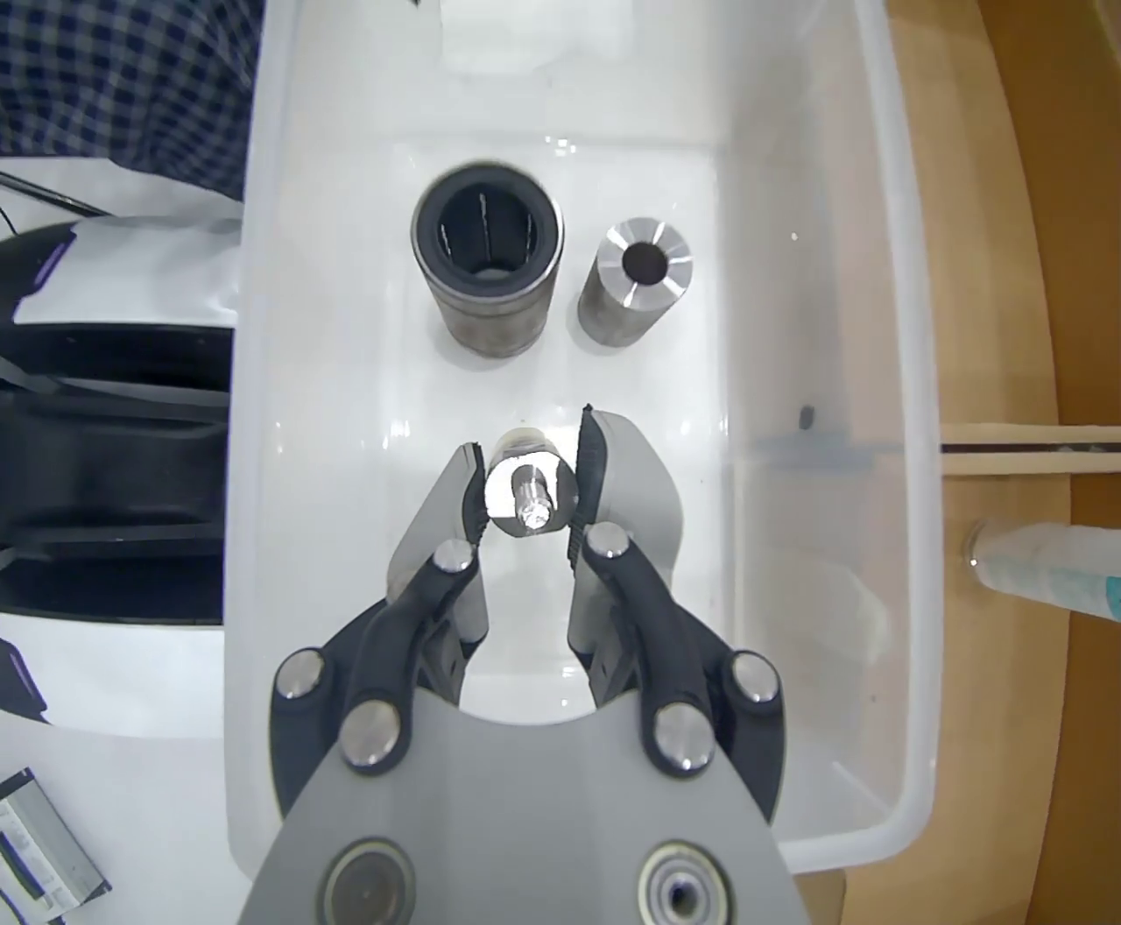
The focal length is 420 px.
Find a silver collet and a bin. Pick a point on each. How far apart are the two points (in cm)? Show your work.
Silver collet: at (637, 287), depth ≈ 16.1 cm
Bin: at (902, 437), depth ≈ 11.7 cm
Gap across the image ≈ 9.2 cm
Depth gap = 16.1 − 11.7 = 4.4 cm
Distance = √(gap across the image² + depth gap²) = √(9.2² + 4.4²) = 10.2 cm
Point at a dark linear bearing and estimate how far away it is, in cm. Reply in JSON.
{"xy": [487, 261], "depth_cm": 19.2}
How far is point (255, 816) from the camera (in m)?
0.097
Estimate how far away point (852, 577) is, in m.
0.136
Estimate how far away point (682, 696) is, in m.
0.061
